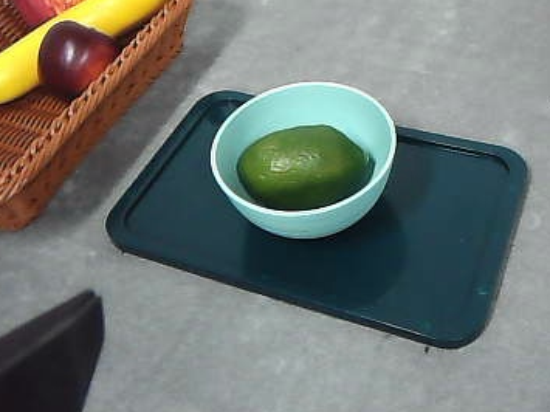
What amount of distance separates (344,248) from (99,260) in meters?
0.17

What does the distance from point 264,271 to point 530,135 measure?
0.22m

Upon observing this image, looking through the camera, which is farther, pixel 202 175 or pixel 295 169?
pixel 202 175

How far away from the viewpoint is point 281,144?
18.46 inches

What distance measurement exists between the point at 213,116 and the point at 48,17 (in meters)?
0.18

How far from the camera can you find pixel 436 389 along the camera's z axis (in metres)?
0.39

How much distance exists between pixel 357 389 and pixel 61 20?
368 mm

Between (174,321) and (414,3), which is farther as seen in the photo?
(414,3)

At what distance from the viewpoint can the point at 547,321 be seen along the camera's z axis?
406mm

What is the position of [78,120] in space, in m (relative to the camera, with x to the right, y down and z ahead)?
(-0.135, -0.060, 0.496)

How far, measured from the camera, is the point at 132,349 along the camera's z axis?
1.460 feet

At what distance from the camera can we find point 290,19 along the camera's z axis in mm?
643

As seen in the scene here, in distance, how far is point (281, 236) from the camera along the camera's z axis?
1.567ft

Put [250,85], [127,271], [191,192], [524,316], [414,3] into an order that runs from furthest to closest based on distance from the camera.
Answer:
[414,3] > [250,85] > [191,192] > [127,271] > [524,316]

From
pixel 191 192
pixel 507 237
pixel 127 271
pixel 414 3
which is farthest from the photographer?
pixel 414 3

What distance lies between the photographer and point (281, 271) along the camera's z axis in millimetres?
458

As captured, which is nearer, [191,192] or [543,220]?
[543,220]

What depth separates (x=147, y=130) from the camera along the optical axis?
1.878 feet

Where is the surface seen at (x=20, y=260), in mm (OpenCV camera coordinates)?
(-172, 36, 506)

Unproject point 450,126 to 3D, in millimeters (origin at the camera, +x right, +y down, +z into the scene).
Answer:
(133, -61, 521)

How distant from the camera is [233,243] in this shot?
48.1 cm

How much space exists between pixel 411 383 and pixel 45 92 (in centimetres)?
38.9

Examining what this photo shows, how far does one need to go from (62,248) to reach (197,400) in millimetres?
159
